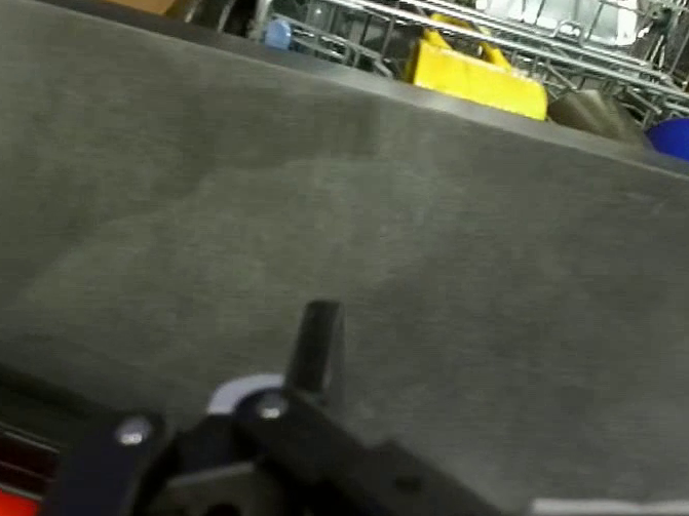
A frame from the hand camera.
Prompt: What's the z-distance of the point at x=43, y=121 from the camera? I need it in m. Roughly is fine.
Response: 0.34

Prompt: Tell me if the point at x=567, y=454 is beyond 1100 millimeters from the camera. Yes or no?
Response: no

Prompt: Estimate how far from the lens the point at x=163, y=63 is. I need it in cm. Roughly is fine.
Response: 33

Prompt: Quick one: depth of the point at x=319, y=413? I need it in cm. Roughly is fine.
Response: 12

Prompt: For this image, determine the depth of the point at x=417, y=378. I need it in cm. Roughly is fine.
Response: 41

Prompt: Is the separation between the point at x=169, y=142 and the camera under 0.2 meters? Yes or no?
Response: no

